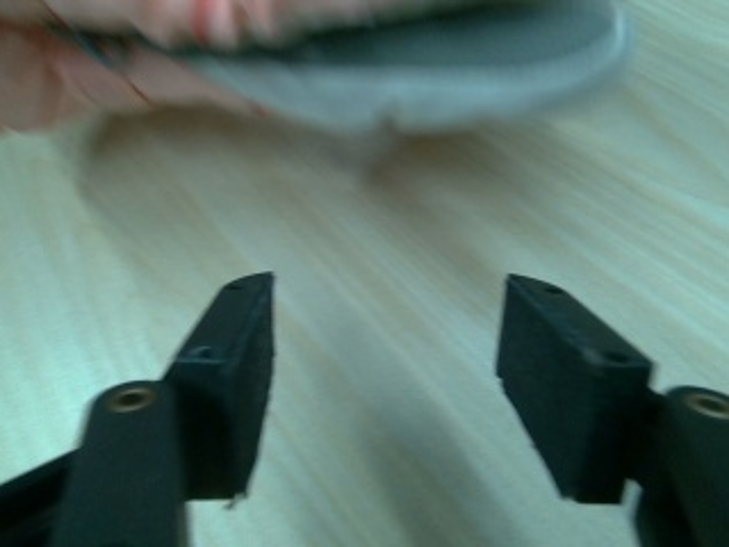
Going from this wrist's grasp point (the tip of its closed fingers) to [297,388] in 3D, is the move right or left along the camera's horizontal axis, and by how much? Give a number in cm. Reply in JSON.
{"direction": "left", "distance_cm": 2.2}

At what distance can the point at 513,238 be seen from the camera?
16.3cm

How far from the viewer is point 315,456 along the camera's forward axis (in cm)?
13.3

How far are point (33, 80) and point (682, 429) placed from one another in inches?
7.30

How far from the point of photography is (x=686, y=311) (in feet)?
0.488

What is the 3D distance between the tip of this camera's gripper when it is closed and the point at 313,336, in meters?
0.043

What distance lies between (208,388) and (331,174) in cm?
12.2

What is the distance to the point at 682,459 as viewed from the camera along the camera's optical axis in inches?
2.44

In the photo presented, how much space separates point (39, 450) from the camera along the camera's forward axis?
0.443ft

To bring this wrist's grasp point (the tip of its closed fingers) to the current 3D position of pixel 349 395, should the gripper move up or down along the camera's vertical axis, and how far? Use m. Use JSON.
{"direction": "down", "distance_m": 0.028}

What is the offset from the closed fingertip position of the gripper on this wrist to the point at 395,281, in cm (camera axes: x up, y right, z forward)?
(0.4, 0.7, 4.4)

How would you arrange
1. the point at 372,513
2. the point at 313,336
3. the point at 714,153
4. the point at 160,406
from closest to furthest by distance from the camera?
the point at 160,406
the point at 372,513
the point at 313,336
the point at 714,153

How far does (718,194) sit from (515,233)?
0.224 ft

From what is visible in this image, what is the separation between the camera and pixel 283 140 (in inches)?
7.35

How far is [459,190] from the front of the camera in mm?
172

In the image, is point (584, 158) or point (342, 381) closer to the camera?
point (342, 381)

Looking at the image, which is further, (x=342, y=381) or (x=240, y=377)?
(x=342, y=381)

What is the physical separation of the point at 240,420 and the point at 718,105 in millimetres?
203

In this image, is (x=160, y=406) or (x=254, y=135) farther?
(x=254, y=135)

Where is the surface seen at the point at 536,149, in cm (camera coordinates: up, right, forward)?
(4.4, 6.1, 18.0)

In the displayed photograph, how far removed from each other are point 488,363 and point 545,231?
0.164ft

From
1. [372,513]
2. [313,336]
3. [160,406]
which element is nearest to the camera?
[160,406]

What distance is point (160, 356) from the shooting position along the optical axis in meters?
0.147

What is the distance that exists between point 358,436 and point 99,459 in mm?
88

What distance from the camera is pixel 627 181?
172mm

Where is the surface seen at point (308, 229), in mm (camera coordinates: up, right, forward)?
(15, -19, 167)

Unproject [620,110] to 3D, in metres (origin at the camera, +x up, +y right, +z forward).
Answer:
(0.060, 0.094, 0.187)
